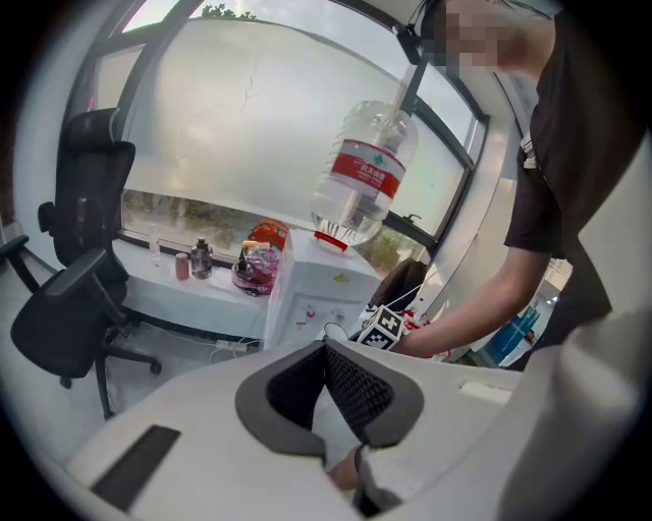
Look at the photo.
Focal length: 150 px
### Nearer to camera: point <464, 265>, or point <422, 336>?
point <422, 336>

### please estimate depth for point <415, 196>
Use m. A rough figure will do.
1.05

### Let me know the depth of point <423, 172>. Use m. A rough figure will do.
0.96

### Which lies at a shorter distance from the camera: point <452, 299> or point <324, 212>?
point <324, 212>

### I want to know how far point <400, 228> is from the camera. Use m. A rough figure will do.
1.14

